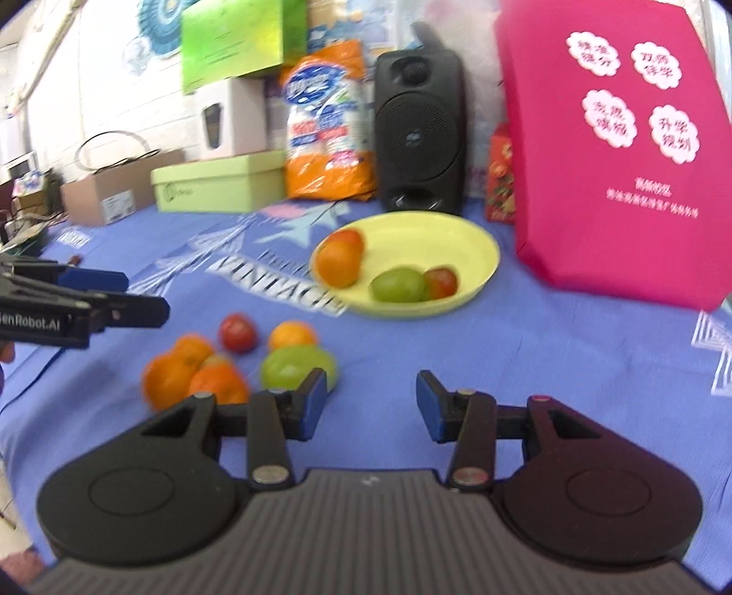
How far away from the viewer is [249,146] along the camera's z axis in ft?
2.035

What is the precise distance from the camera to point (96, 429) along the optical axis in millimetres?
185

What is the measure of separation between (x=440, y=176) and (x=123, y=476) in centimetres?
47.7

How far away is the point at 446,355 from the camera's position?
25.2 centimetres

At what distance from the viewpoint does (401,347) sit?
264mm

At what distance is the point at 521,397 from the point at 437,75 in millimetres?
409

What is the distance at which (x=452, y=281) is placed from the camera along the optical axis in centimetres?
30.1

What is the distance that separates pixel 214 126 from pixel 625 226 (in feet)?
2.306

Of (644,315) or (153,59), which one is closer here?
(644,315)

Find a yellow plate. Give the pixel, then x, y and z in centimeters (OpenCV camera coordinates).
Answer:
[476, 243], at (12.8, -5.8, 38.5)

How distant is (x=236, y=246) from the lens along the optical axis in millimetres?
438

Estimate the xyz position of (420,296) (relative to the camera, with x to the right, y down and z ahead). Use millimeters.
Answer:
(45, 3, 289)

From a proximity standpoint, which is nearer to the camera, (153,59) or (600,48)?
(600,48)

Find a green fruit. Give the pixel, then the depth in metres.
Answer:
(298, 366), 0.208 metres

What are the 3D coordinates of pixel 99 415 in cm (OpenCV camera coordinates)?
(-21.5, 9.8, 19.7)

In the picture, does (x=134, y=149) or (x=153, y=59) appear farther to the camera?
(x=134, y=149)

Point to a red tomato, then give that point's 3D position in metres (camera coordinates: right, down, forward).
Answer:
(442, 282), at (0.066, -0.009, 0.301)

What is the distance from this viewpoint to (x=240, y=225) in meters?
0.505

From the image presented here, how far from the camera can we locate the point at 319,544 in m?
0.040

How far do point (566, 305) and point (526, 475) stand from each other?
289 mm
